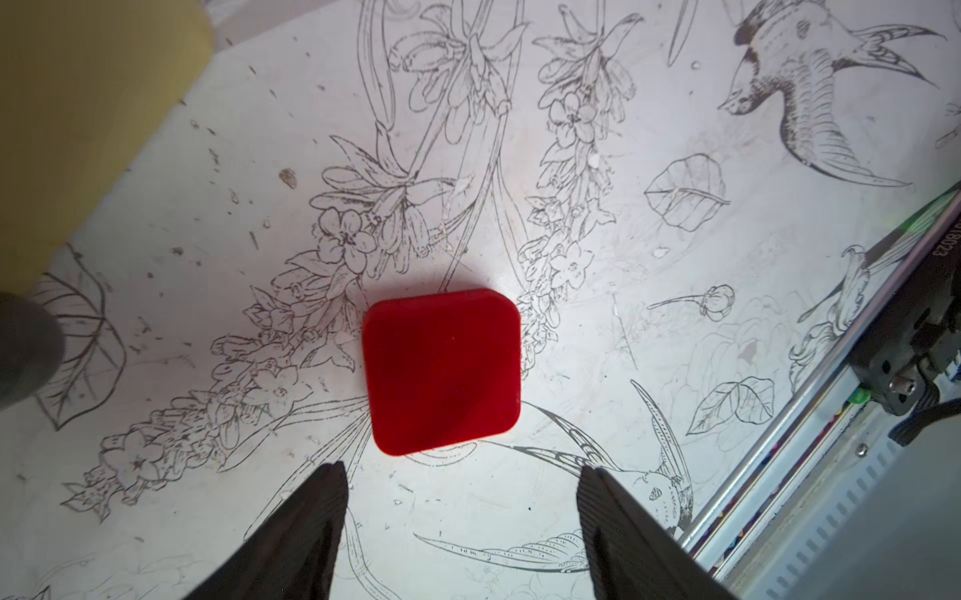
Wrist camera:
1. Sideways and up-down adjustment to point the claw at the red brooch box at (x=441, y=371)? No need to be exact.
9 mm to the left / 11 mm up
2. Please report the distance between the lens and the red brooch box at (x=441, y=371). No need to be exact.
Approx. 120 mm
